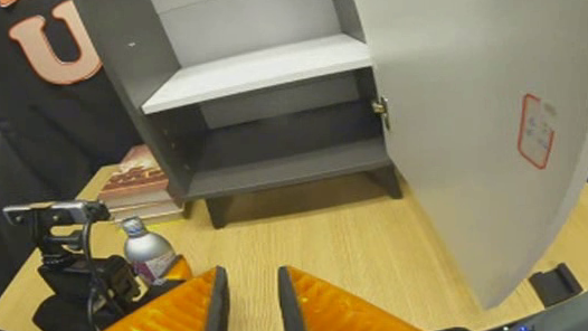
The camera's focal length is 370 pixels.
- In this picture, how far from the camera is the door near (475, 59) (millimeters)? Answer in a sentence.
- Its depth is about 248mm.
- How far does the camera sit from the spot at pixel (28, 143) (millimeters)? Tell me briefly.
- Estimated at 993mm.
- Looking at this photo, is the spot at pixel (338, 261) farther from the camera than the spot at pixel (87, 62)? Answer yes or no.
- no
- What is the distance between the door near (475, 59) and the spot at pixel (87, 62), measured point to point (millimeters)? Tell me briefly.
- approx 1038mm
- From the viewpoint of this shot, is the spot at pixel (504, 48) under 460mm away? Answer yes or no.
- yes
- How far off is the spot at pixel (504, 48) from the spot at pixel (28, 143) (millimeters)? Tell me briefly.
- roughly 1329mm
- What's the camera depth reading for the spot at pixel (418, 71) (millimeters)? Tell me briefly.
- Looks like 374mm.
